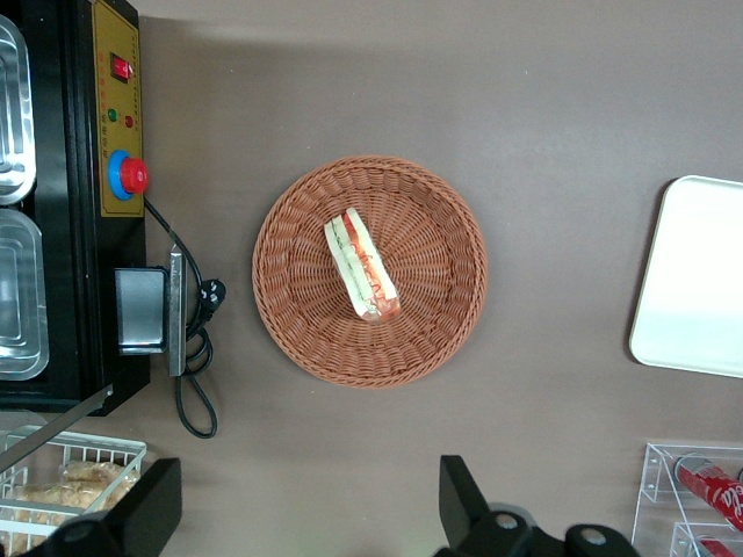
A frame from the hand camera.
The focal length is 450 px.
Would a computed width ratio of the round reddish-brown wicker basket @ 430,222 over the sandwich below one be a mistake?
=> Yes.
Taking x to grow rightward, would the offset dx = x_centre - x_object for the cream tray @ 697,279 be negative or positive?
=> Negative.
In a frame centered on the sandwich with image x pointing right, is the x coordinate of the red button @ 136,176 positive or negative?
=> Negative.
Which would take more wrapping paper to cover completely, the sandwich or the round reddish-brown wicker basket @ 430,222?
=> The round reddish-brown wicker basket.
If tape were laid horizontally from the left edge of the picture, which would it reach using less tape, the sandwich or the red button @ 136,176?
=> The red button.
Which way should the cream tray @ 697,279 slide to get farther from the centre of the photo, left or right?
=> Right.
